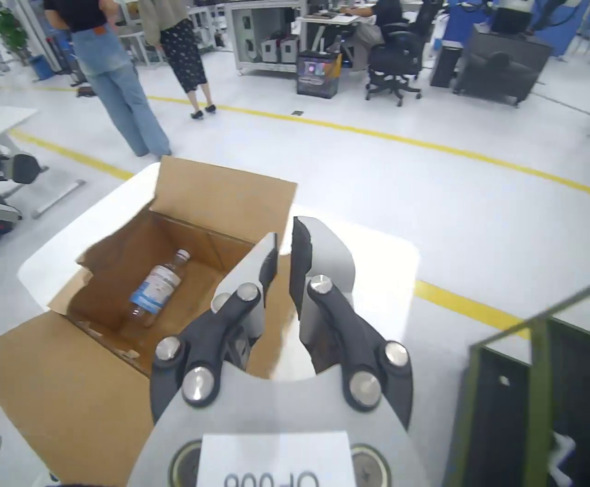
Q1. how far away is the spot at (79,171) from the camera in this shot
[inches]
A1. Somewhere near 77.6 inches.

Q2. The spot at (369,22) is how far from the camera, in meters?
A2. Looks like 2.597 meters.

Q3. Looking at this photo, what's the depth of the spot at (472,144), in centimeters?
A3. Around 199.3 centimeters.

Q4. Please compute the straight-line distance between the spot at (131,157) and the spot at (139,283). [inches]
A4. 85.9 inches or so.

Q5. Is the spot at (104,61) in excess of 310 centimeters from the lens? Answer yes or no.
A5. No

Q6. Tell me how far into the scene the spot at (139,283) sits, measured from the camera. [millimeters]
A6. 467 millimeters from the camera.

